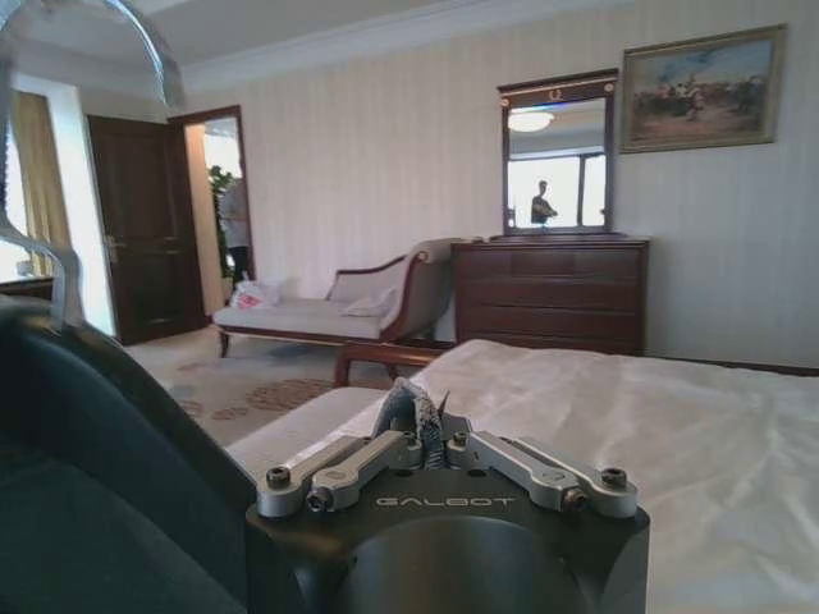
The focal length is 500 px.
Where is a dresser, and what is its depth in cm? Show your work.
Position in the image: (570, 293)
Endpoints: (455, 286), (646, 295)
Size in the image = sqrt((646 - 455)^2 + (295 - 286)^2) = 191 px
True size: about 111.7 cm
Distance from the camera = focal length * true size / size in the image = 500 * 111.7 / 191 = 292.4 cm
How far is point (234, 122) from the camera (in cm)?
439.8
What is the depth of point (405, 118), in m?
3.709
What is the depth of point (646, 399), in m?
1.152
